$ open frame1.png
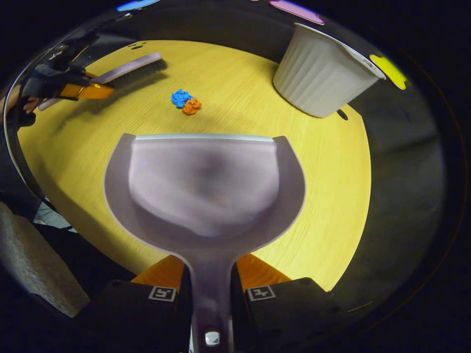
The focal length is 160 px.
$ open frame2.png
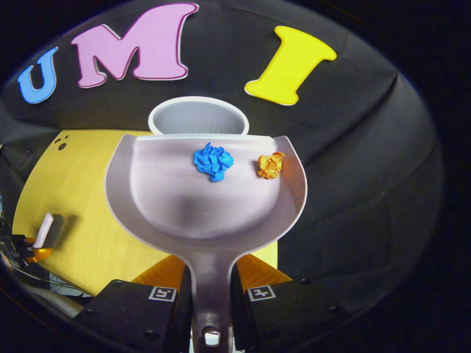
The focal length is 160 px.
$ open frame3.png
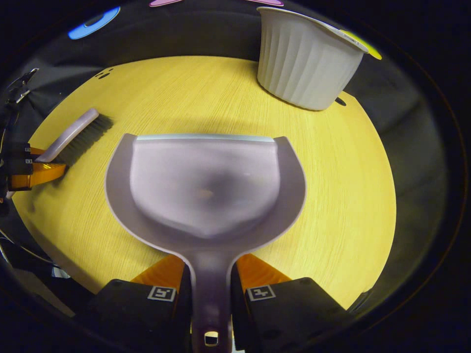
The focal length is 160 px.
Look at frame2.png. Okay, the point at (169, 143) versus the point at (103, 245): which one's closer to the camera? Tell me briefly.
the point at (169, 143)

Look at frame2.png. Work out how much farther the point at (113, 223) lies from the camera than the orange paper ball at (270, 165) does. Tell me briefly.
Looks like 12.2 centimeters.

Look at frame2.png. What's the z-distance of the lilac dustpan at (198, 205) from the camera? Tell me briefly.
The depth is 15.7 centimeters.

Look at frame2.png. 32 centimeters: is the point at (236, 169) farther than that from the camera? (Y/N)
N.

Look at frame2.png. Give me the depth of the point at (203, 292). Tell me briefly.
Depth: 7.4 centimeters.

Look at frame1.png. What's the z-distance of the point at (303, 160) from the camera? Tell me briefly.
The camera is 27.0 centimeters from the point at (303, 160).

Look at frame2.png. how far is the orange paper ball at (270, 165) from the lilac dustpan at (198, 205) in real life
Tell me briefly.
Approximately 9.5 centimeters.

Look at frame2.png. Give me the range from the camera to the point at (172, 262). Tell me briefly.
Looks like 9.7 centimeters.

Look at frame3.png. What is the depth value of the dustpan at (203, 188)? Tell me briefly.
Roughly 16.4 centimeters from the viewpoint.

